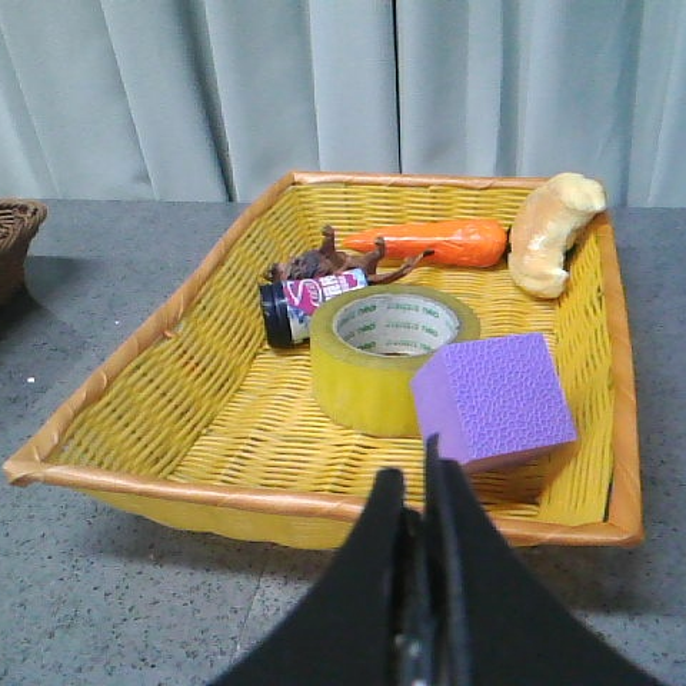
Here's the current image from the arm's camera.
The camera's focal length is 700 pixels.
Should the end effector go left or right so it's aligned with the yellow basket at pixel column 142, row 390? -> Aligning the TCP with the yellow basket at pixel column 142, row 390 requires a shift to the left.
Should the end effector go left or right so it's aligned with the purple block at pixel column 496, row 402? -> Aligning the TCP with the purple block at pixel column 496, row 402 requires a shift to the right.
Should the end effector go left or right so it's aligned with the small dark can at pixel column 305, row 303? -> Aligning the TCP with the small dark can at pixel column 305, row 303 requires a shift to the left.
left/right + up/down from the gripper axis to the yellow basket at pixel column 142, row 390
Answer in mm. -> The alignment correction needed for the yellow basket at pixel column 142, row 390 in gripper coordinates is 160 mm left and 110 mm down.
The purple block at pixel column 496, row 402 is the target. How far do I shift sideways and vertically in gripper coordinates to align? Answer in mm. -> The alignment correction needed for the purple block at pixel column 496, row 402 in the gripper's frame is 41 mm right and 89 mm down.
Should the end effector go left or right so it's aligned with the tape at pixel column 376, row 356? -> Aligning the TCP with the tape at pixel column 376, row 356 requires a shift to the left.
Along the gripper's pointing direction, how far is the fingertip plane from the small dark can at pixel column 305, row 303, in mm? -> The remaining forward travel before the fingers are even with the small dark can at pixel column 305, row 303 is 375 mm.
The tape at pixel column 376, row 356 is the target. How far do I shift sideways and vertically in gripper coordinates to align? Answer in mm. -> The sideways and vertical offset from the gripper's axis to the tape at pixel column 376, row 356 is 23 mm left and 93 mm down.
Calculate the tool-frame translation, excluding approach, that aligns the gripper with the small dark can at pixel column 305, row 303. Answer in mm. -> To line the gripper up with the small dark can at pixel column 305, row 303 in its own frame, it should move 78 mm left and 89 mm down.
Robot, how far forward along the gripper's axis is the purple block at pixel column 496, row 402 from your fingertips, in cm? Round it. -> To be level with the purple block at pixel column 496, row 402, the gripper must still advance 22 cm.
